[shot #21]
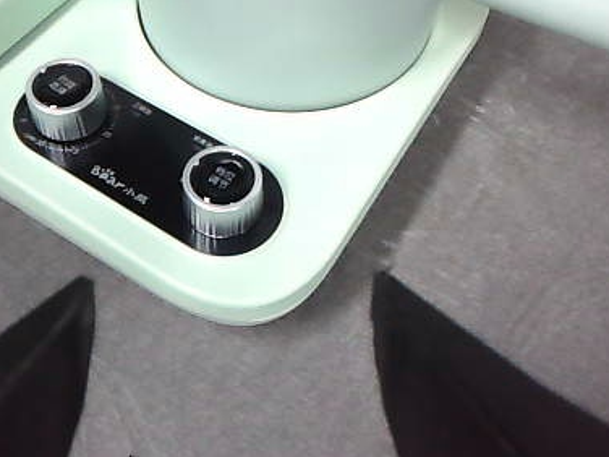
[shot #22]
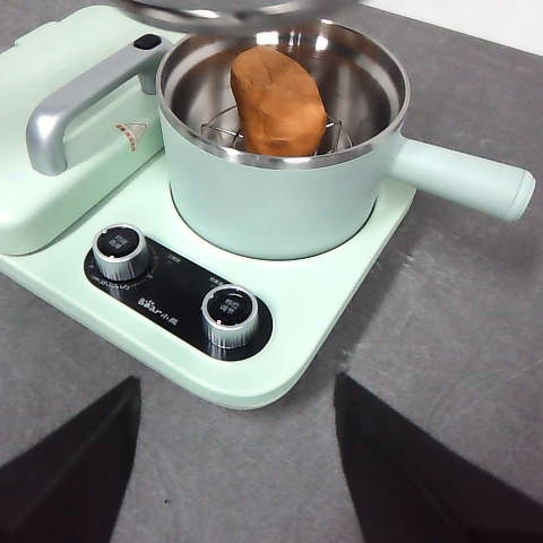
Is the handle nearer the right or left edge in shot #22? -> left
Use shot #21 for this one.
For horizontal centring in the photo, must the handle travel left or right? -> left
